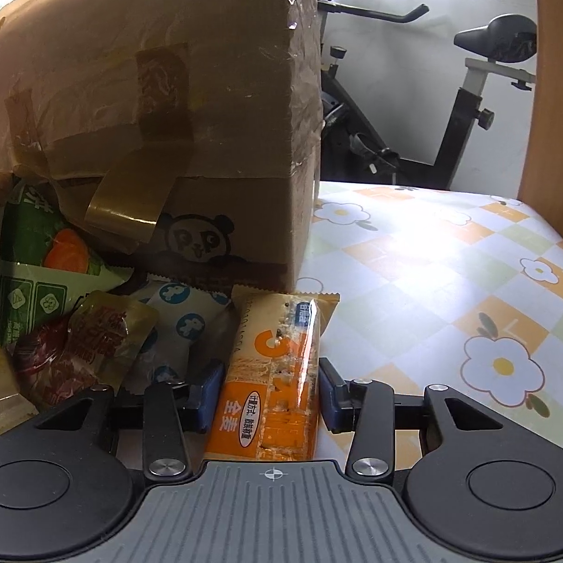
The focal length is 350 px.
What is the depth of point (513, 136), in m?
0.84
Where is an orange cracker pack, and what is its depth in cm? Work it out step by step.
Pixel: (272, 379)
Opposite edges: (226, 375), (317, 379)
Span in the image = sqrt((317 - 226)^2 + (379 - 375)^2) = 91 px
Real span ≈ 3.2 cm
Depth = focal length * real span / span in the image = 350 * 3.2 / 91 = 12.3 cm
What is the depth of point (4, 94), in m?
0.16
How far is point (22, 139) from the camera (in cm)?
18.2
